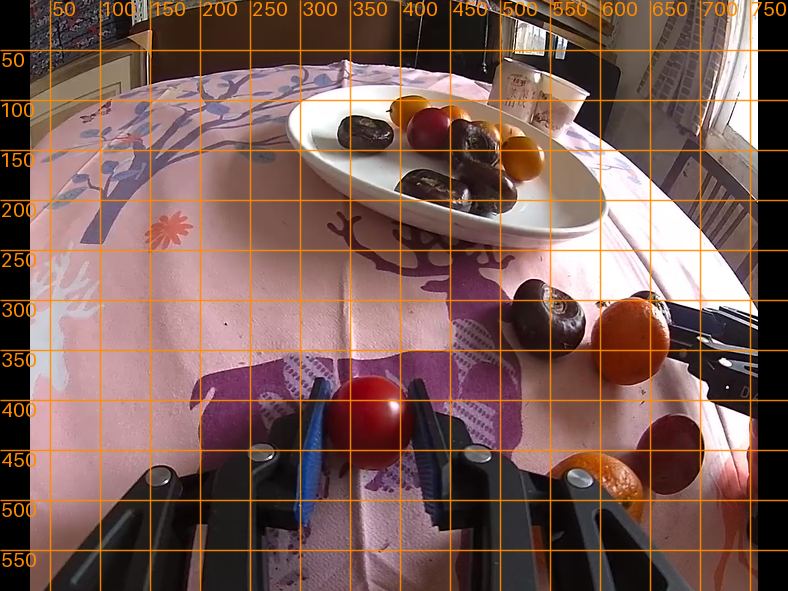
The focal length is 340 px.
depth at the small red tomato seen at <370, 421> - 9.5 centimetres
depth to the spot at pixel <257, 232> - 17.7 centimetres
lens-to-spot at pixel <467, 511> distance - 6.1 centimetres
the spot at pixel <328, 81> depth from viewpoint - 38.9 centimetres
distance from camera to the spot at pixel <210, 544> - 4.1 centimetres
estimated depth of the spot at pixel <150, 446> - 9.5 centimetres
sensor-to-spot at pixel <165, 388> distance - 11.1 centimetres
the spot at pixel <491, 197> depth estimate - 18.8 centimetres
